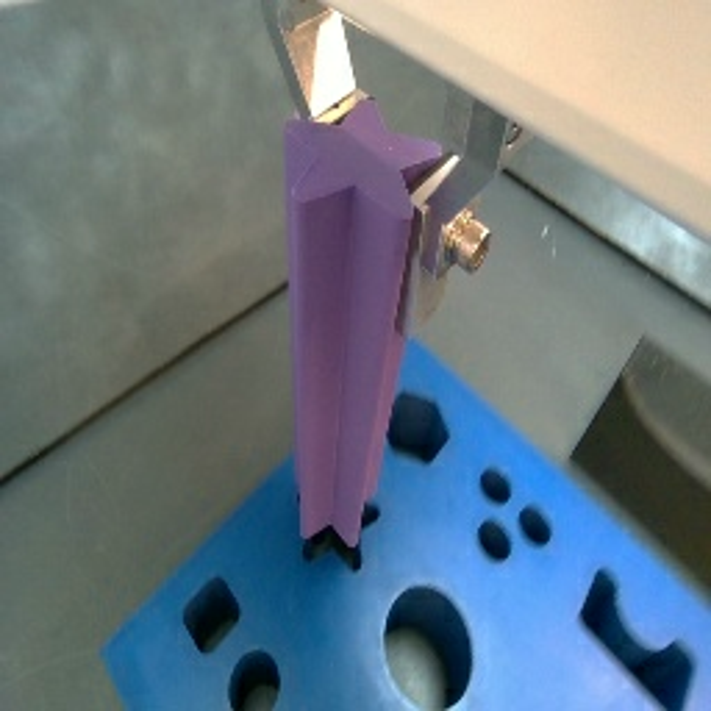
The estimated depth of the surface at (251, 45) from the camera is 37 cm.
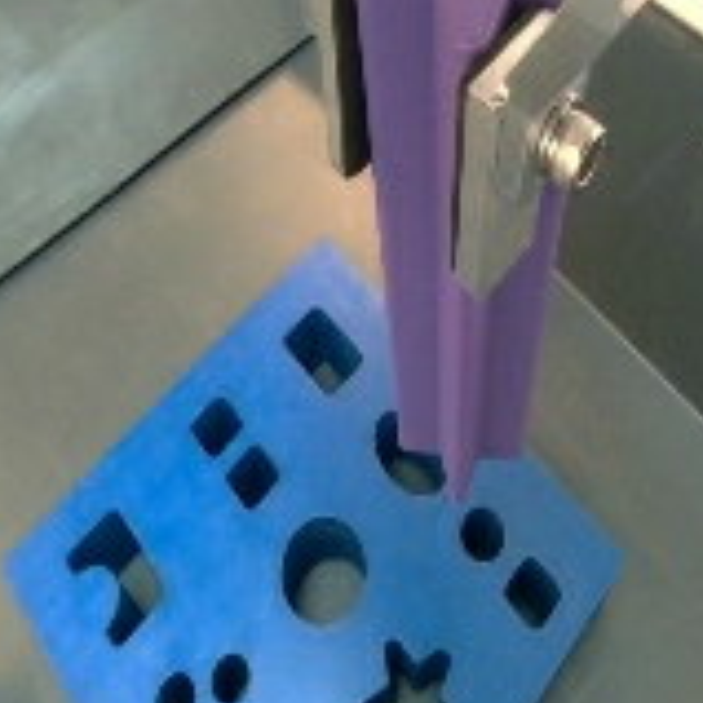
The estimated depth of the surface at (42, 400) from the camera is 46 cm.
